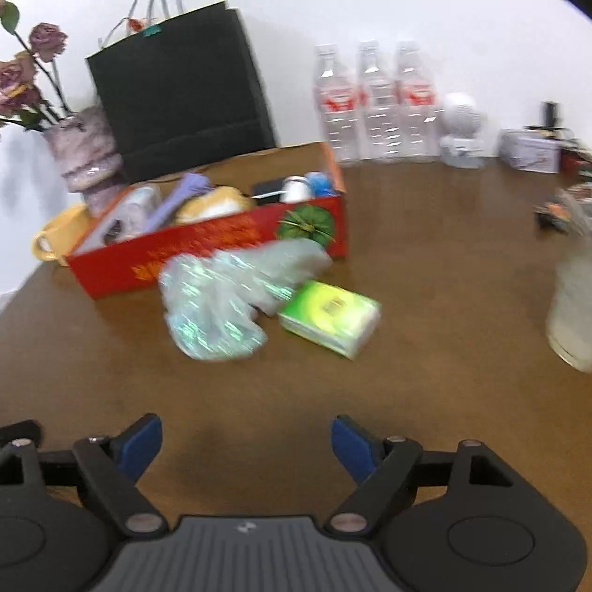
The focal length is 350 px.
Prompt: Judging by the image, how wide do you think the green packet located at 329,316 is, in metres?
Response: Around 0.070 m across.

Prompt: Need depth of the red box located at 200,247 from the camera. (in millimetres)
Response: Approximately 348 mm.

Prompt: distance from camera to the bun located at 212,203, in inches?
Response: The bun located at 212,203 sits about 15.6 in away.

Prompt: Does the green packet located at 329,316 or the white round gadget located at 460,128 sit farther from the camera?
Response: I think the white round gadget.

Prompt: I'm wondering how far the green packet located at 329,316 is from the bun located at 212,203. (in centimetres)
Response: My estimate is 22.6 cm.

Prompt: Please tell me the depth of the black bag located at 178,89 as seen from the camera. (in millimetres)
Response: Close to 417 mm.

